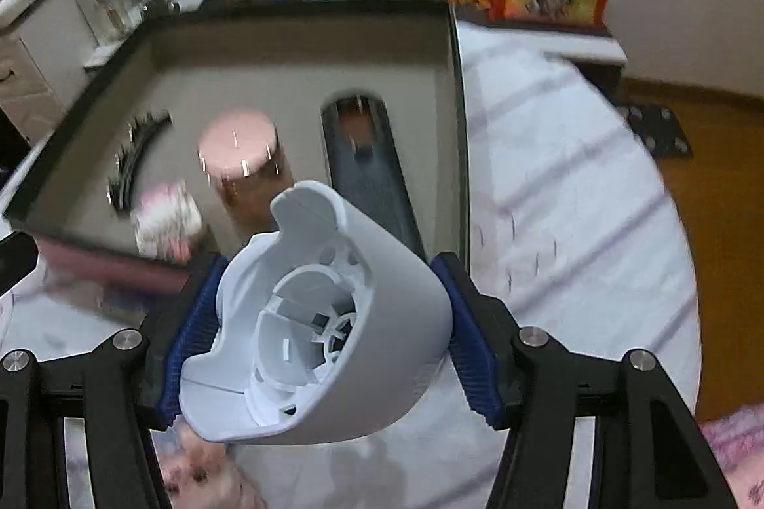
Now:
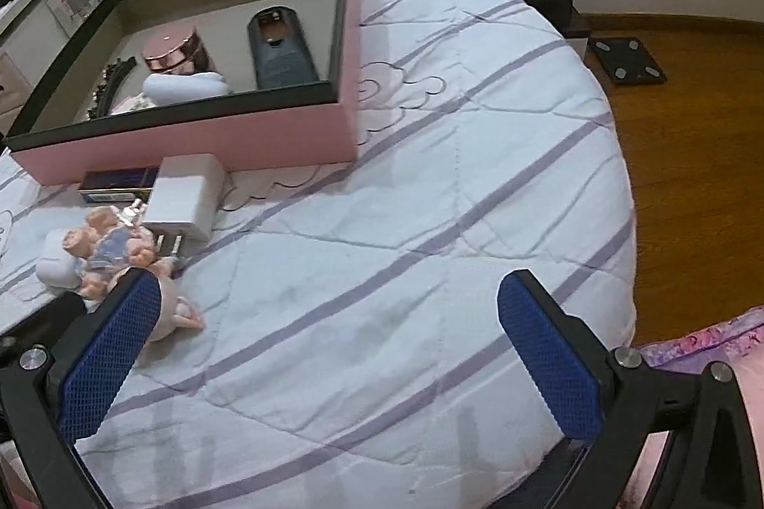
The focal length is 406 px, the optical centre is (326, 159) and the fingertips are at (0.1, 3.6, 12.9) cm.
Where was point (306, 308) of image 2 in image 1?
out of view
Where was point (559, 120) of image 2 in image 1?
[663, 303]
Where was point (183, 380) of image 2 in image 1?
out of view
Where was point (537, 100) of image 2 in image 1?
[645, 276]
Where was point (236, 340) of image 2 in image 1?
out of view
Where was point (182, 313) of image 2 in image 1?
[246, 505]
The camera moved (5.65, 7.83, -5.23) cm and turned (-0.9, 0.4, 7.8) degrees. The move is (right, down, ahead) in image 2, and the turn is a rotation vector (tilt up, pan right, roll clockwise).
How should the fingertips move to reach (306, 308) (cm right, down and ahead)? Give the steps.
Match in image 1: out of view, so can't triangulate
Depth ≈ 18.2 cm
Right of the camera ≈ -1.0 cm
Down from the camera ≈ 7.0 cm
Offset = (right, down, depth) - fingertips = (-1.0, 7.0, 18.2) - (0.1, 3.6, 12.9) = (-1.1, 3.4, 5.3) cm
Between the fingers? no
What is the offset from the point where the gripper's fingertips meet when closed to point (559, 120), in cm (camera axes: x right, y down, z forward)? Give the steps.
Match in image 1: (663, 303)
Lens distortion: too large to triangulate
Depth ≈ 21.3 cm
Right of the camera ≈ 13.9 cm
Down from the camera ≈ -2.3 cm
Offset = (right, down, depth) - fingertips = (13.9, -2.3, 21.3) - (0.1, 3.6, 12.9) = (13.8, -5.9, 8.4) cm
Between the fingers? no
